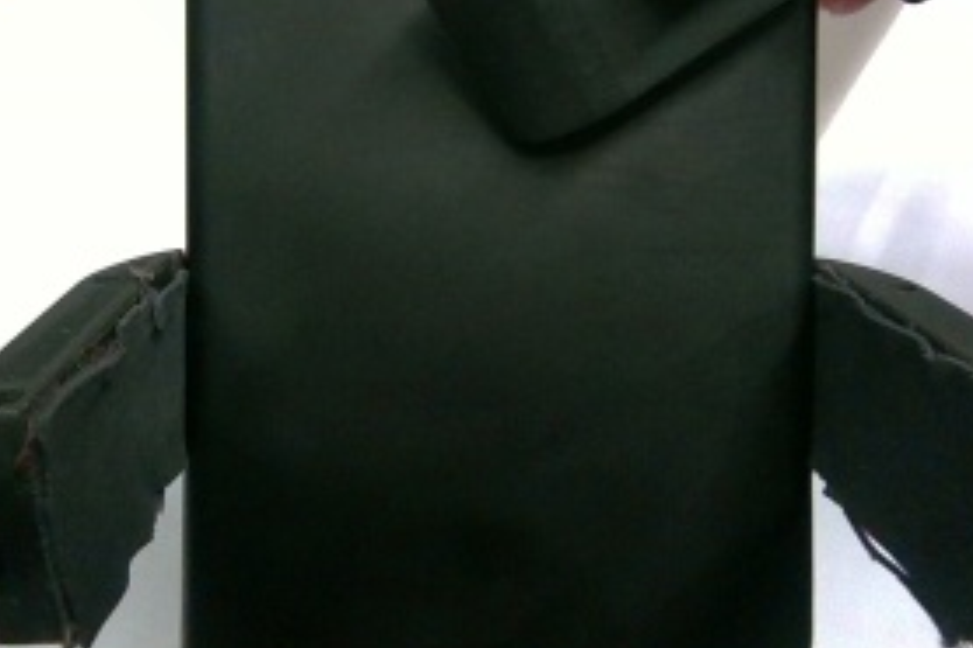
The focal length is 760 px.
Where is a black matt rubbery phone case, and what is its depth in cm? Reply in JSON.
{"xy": [498, 345], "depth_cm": 8.3}
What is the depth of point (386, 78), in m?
0.085
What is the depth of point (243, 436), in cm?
8.2
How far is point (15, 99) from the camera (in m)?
0.295
